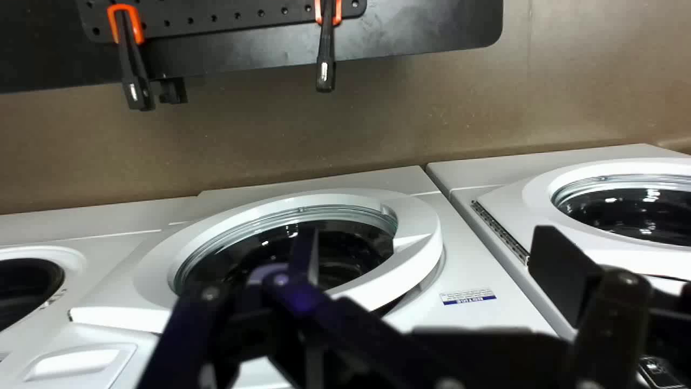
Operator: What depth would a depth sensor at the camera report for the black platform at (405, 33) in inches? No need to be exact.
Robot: 17
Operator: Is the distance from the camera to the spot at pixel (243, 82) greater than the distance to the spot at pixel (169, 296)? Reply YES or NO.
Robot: YES.
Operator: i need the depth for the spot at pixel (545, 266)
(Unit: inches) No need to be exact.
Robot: 6
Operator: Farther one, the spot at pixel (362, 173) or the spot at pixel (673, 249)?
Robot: spot at pixel (362, 173)
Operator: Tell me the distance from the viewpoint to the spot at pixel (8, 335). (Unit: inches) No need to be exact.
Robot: 23
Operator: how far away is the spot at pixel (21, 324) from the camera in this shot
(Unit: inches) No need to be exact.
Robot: 24
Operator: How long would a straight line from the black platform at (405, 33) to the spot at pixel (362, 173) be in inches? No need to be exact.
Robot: 29
